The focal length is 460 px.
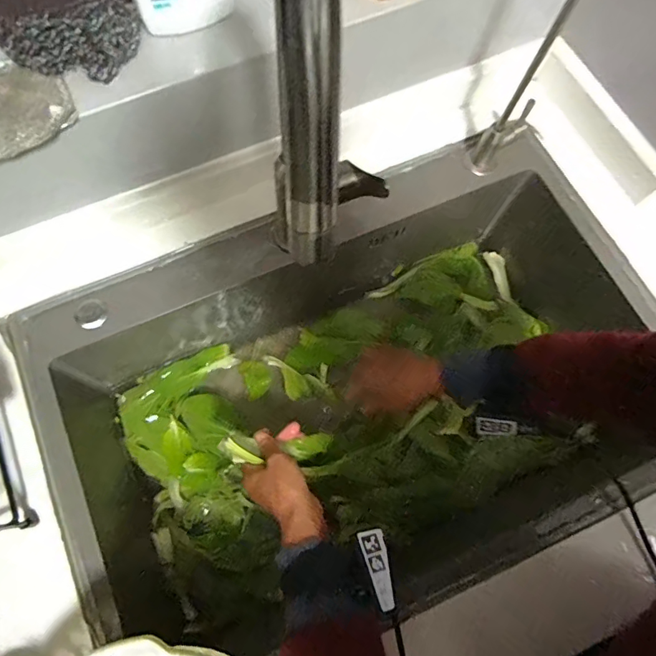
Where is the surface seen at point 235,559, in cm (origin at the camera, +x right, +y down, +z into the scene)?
(-11.6, 28.6, 55.3)

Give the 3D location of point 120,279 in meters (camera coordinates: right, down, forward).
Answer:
(-0.240, -0.056, 0.515)

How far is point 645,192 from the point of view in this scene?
1.849ft

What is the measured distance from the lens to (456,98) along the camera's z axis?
0.586 metres

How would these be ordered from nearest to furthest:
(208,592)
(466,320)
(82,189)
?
(82,189) → (208,592) → (466,320)

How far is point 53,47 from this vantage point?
1.251 ft

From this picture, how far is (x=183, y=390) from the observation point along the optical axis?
62.1cm

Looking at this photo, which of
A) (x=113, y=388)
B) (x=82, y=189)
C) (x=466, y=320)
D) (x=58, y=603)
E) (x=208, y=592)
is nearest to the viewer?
(x=58, y=603)

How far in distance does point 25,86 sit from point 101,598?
1.542ft

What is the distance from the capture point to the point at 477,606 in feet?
1.560

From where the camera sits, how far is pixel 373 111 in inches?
22.14

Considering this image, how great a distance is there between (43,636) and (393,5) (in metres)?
0.679

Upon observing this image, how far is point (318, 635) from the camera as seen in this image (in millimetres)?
358

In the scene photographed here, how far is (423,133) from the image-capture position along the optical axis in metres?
0.588

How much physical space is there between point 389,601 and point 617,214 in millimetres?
522

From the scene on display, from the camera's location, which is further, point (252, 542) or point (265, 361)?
point (265, 361)

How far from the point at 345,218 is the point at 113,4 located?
31.1 cm

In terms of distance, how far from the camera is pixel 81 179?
0.478 metres

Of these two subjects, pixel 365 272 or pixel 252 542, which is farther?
pixel 365 272

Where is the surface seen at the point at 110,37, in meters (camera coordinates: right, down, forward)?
(-0.186, -0.247, 0.385)

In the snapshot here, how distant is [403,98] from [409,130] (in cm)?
3.7

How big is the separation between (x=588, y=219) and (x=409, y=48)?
0.288 metres

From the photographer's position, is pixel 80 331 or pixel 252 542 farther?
pixel 252 542
